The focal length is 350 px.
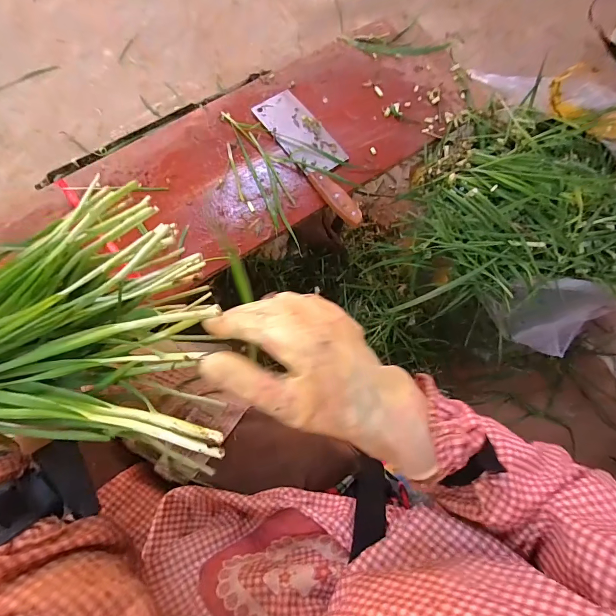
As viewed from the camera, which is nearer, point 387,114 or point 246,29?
point 387,114

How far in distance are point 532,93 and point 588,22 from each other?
93.3 centimetres

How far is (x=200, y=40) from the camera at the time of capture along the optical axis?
115.8 cm

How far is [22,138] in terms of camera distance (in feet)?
3.41

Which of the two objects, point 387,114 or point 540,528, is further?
point 387,114

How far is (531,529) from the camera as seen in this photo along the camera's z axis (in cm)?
27.7

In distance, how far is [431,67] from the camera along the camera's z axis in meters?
0.66

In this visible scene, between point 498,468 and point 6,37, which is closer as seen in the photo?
point 498,468

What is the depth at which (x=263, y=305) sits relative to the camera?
258 mm

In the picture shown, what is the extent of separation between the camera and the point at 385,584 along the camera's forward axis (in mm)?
240

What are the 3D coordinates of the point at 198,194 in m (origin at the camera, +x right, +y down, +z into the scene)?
(-0.178, -0.184, 0.574)

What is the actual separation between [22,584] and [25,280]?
21.6cm

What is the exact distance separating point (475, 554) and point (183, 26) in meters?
1.54

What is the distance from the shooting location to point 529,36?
1.24 m

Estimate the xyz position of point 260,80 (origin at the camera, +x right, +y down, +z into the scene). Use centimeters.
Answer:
(-8.7, -41.3, 64.3)

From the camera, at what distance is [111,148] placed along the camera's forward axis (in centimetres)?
61.4

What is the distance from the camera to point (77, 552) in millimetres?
240

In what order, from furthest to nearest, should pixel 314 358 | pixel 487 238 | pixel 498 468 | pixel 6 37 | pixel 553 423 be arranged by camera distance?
pixel 6 37, pixel 553 423, pixel 487 238, pixel 498 468, pixel 314 358

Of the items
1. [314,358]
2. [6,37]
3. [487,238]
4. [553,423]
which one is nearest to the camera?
[314,358]

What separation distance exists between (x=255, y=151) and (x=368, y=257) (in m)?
0.43

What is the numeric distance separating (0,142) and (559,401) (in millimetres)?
1696

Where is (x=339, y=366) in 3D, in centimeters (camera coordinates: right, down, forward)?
(2.0, 3.8, 22.9)

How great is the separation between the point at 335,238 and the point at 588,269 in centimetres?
50.3
